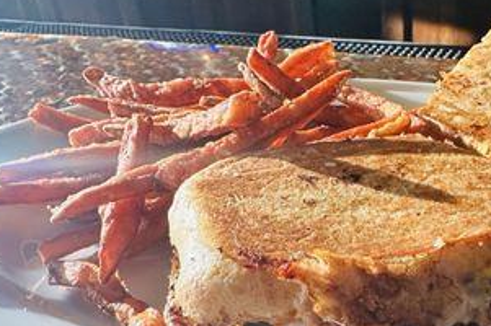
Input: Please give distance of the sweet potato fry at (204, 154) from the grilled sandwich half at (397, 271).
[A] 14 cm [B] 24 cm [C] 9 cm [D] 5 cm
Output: [C]
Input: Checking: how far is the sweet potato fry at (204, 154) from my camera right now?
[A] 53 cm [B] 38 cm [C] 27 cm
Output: [C]
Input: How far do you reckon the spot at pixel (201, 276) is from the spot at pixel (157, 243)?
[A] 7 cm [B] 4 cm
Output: [A]
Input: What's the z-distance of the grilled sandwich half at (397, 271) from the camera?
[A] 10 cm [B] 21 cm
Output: [B]
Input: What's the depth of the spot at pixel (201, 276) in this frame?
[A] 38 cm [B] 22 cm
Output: [B]
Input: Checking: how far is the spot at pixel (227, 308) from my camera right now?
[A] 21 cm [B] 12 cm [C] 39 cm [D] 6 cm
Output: [A]
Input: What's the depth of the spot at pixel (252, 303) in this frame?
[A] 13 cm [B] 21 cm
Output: [B]
